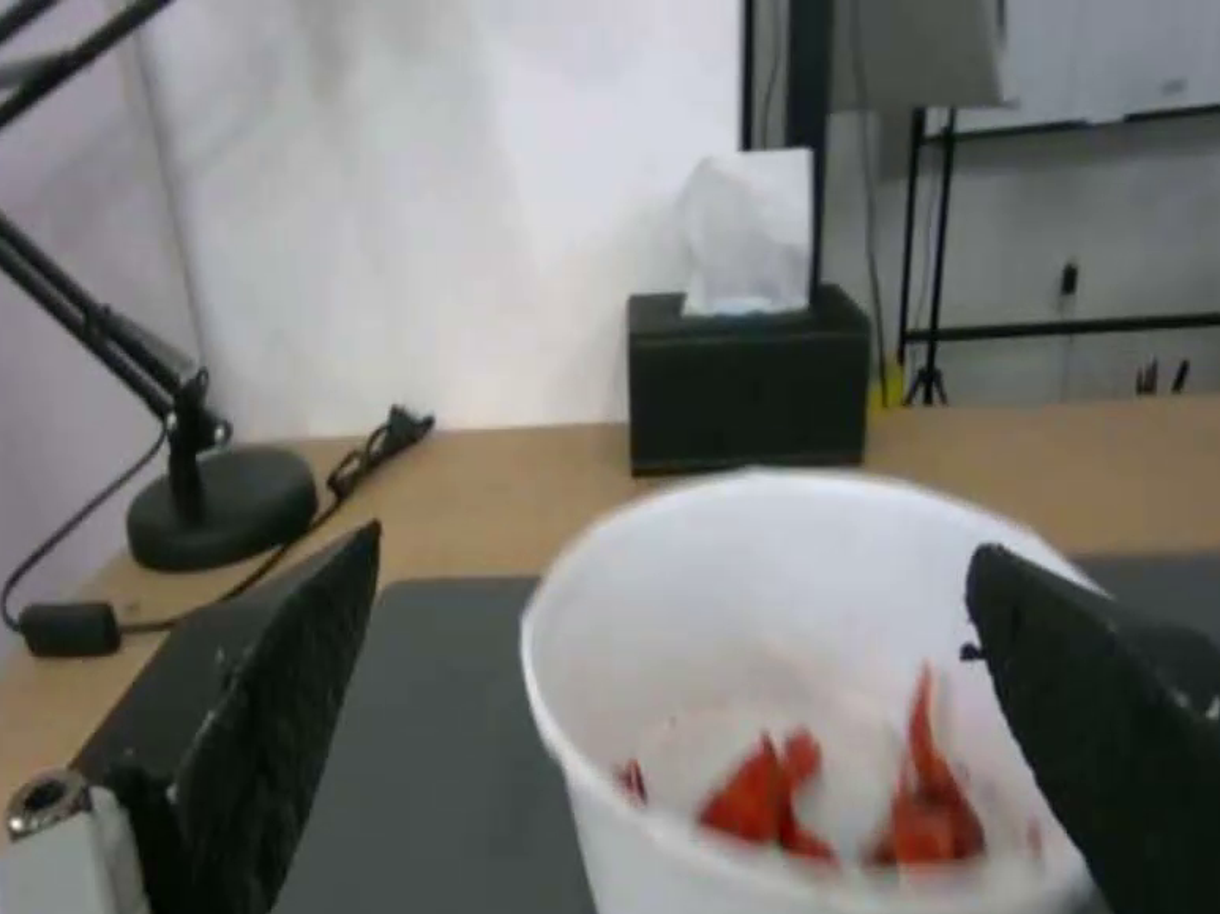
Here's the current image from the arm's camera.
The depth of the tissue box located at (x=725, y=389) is 25 in.
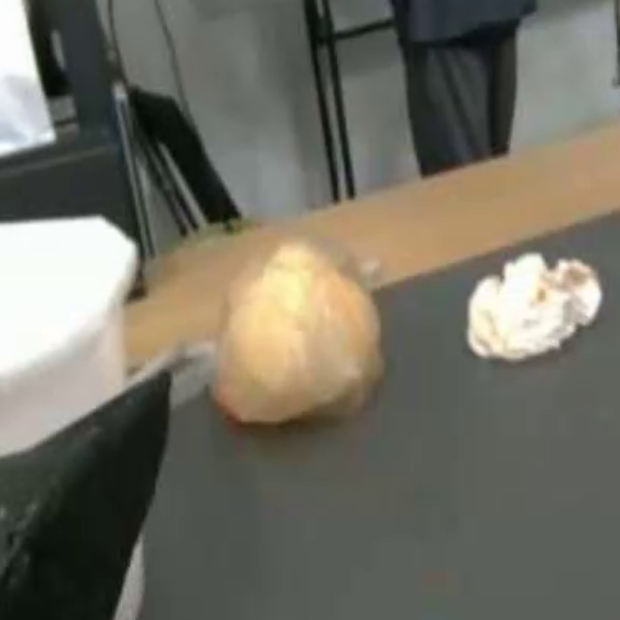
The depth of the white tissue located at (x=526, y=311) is 15 in.
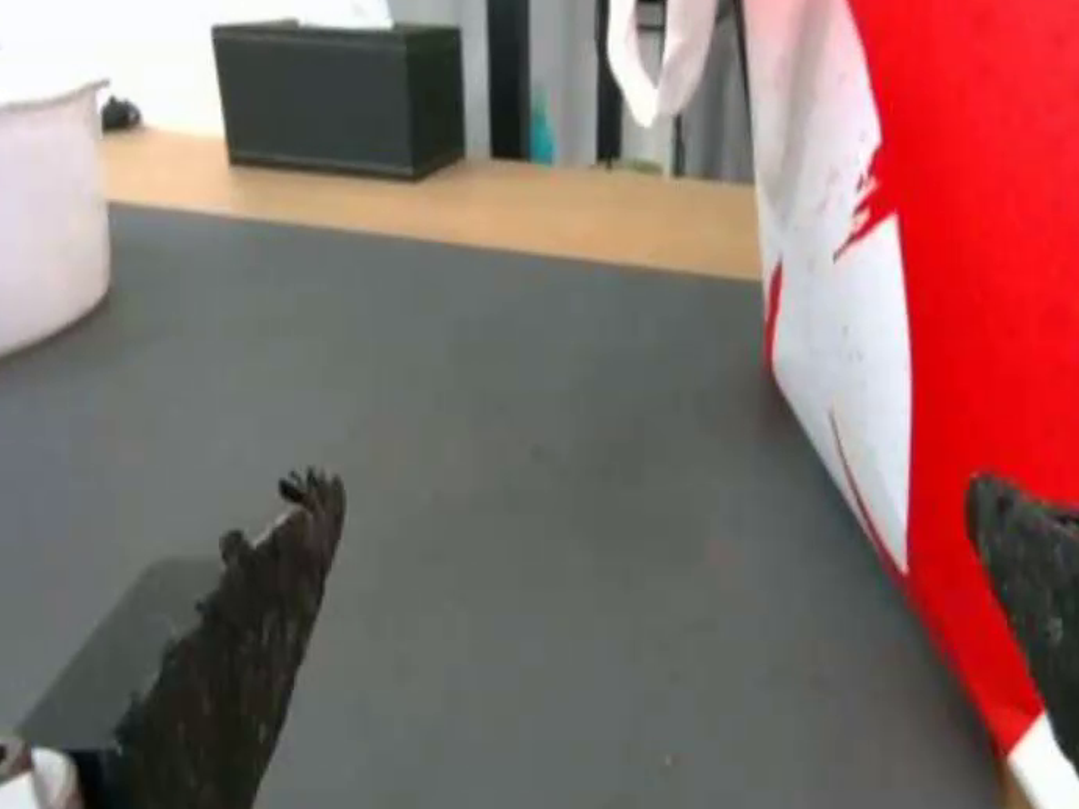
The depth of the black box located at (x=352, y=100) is 28 in.
